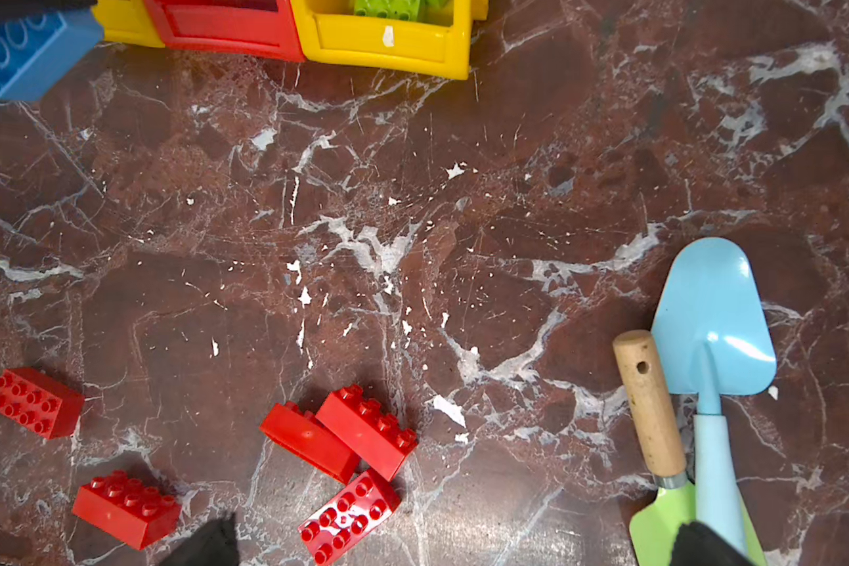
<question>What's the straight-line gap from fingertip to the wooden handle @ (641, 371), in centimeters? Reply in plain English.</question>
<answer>From the end effector fingertips to the wooden handle @ (641, 371) it is 19.6 centimeters.</answer>
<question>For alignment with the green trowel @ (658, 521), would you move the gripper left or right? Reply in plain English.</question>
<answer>Horizontally, the green trowel @ (658, 521) is offset from the gripper to the right.</answer>
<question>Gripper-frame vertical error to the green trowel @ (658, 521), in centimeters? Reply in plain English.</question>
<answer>The gripper's vertical error to the green trowel @ (658, 521), expressed in its own frame, is 15.1 centimeters down.</answer>
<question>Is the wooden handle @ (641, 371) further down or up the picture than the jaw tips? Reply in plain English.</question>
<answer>The wooden handle @ (641, 371) is further up in the picture.</answer>
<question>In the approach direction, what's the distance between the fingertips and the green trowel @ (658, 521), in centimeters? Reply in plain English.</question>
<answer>The forward distance from the fingertips along the gripper's pointing direction to the green trowel @ (658, 521) is 11.7 centimeters.</answer>
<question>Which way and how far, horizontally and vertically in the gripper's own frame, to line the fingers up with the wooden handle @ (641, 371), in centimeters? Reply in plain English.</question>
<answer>In the gripper's own frame, pointing the fingers straight at the wooden handle @ (641, 371) calls for a shift of 11.4 centimeters to the right and 6.8 centimeters down.</answer>
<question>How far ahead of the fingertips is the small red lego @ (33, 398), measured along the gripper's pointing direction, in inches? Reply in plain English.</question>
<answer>Depth-wise, along the approach, the small red lego @ (33, 398) lies in front of the fingers by 8.6 inches.</answer>
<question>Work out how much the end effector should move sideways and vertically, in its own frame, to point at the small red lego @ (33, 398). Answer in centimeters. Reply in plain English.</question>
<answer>To center the small red lego @ (33, 398) on the tool axis, the gripper moves 32.5 centimeters to the left and 14.4 centimeters down.</answer>
